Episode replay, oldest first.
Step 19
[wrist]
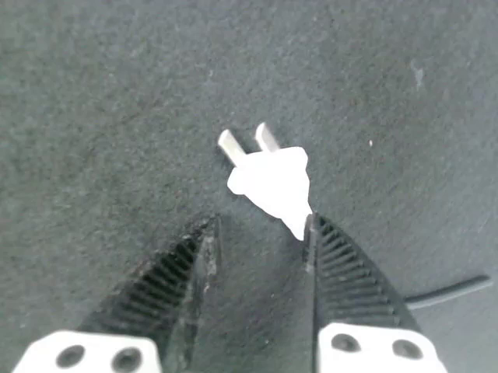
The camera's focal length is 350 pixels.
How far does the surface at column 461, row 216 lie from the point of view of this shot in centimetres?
16.6

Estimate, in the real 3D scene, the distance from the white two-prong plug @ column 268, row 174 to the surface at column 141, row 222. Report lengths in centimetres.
4.7

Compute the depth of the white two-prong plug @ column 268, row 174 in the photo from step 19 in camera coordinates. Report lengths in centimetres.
12.8

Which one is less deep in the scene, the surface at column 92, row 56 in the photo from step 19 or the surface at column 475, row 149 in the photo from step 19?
surface at column 92, row 56 in the photo from step 19

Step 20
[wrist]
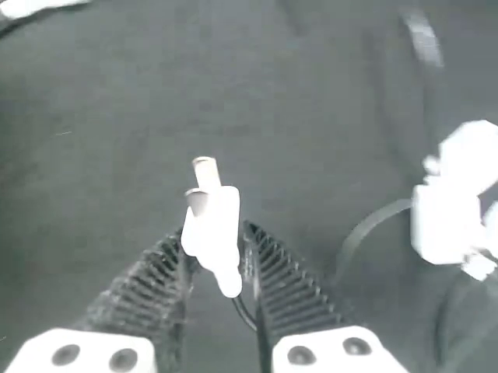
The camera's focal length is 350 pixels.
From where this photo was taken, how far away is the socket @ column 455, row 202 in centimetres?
24.4

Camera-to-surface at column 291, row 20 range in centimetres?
23.7

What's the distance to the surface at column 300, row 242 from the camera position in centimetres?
24.6

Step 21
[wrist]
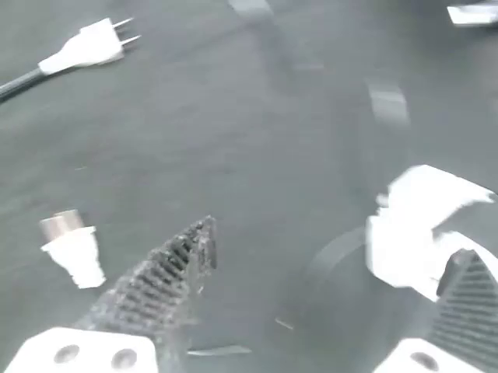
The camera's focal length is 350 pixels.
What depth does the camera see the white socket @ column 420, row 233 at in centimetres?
30.6

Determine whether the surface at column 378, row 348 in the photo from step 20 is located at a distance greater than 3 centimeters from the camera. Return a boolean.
true

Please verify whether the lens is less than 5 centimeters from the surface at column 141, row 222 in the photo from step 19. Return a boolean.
false

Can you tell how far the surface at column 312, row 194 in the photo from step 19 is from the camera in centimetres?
13.6

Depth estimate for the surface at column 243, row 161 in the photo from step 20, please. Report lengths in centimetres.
23.7

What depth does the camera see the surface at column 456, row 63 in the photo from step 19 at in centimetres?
13.4

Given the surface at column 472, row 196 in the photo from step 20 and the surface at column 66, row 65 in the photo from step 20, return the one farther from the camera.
surface at column 472, row 196 in the photo from step 20

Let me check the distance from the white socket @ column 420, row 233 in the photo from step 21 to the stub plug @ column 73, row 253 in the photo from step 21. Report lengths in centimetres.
27.7

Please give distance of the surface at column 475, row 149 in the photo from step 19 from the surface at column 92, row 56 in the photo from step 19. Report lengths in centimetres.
15.4

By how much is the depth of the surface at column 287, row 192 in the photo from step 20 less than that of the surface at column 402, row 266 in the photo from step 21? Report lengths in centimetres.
5.4

